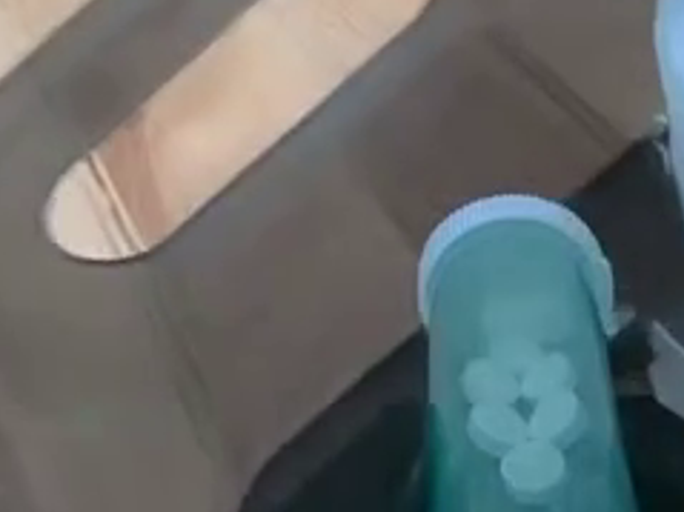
Depth of point x=210, y=52 from the viewer? About 21.1 centimeters.
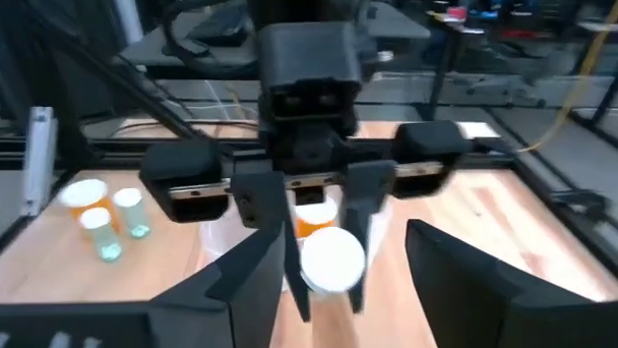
Depth of point x=539, y=134 from the viewer? About 255.8 centimeters.
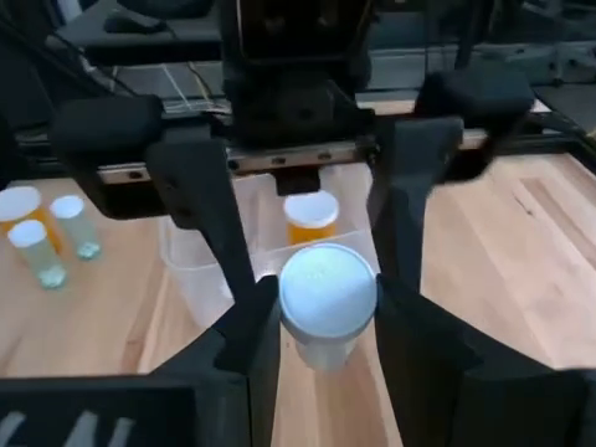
Depth of point x=493, y=42 from the viewer? About 318.2 centimeters.
